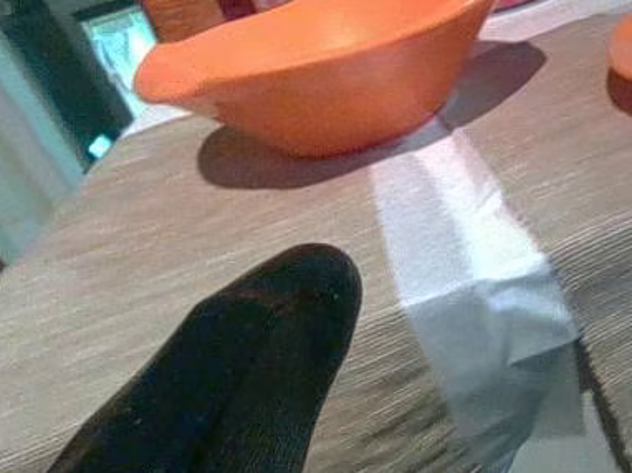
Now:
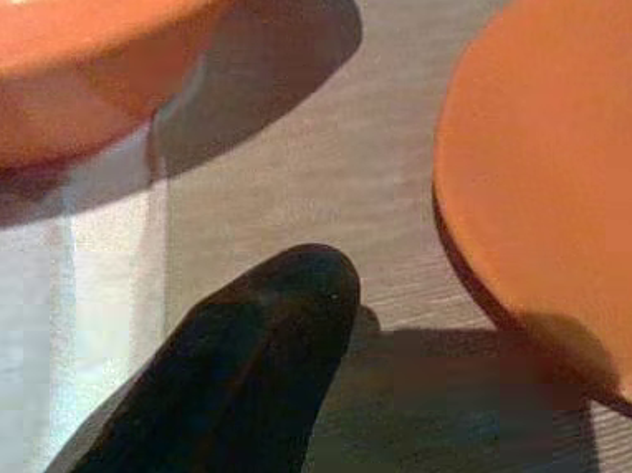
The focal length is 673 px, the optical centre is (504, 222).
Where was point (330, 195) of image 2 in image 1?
[554, 110]
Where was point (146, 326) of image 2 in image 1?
[473, 171]
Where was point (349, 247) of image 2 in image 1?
[573, 121]
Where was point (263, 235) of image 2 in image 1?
[522, 131]
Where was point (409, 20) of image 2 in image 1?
[573, 44]
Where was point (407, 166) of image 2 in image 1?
[595, 89]
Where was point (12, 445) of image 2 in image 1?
[426, 215]
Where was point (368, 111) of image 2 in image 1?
[563, 79]
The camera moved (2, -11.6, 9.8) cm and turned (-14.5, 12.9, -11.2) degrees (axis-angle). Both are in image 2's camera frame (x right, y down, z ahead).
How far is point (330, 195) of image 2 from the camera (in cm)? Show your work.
In image 1: (554, 110)
Lens distortion: small
Without the rotation = (554, 110) rotated by (14.5, -12.9, 11.2) degrees = (440, -80)
Shift in y = -80 - 195 = -275 px
Pixels from centre = -80 - 222 = -302 px
Depth = (focal length * move down - pixels from centre * move ahead) / shift = (673 * (-11.6) - (-302) * 9.8) / (-275) = (-7806.8 - (-2959.6)) / (-275) = -4847.2 / (-275) = 17.6 cm
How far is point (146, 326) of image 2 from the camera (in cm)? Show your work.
In image 1: (473, 171)
Lens distortion: small
Without the rotation = (473, 171) rotated by (14.5, -12.9, 11.2) degrees = (340, -34)
Shift in y = -34 - 326 = -360 px
Pixels from centre = -34 - 222 = -256 px
Depth = (focal length * move down - pixels from centre * move ahead) / shift = (673 * (-11.6) - (-256) * 9.8) / (-360) = (-7806.8 - (-2508.8)) / (-360) = -5298 / (-360) = 14.7 cm
